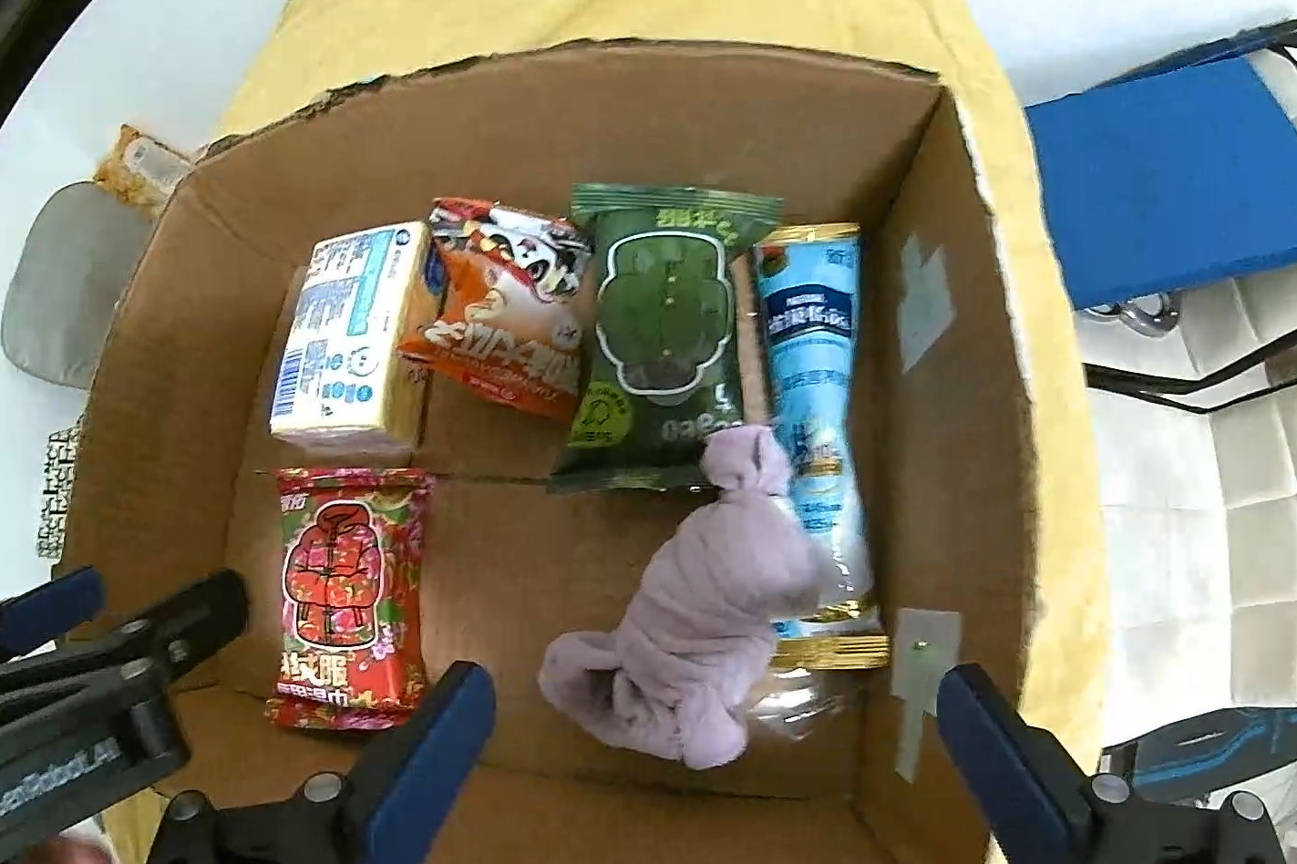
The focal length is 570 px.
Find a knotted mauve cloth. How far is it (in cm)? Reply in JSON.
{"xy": [709, 621], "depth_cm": 15.7}
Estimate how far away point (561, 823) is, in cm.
16.2
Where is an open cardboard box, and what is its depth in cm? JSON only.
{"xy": [955, 457], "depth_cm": 14.6}
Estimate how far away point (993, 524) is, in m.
0.126
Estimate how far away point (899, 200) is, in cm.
18.1
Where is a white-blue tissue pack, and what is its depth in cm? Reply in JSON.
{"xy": [349, 338], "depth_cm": 17.5}
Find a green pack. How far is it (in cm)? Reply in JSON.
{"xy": [663, 338], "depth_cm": 17.2}
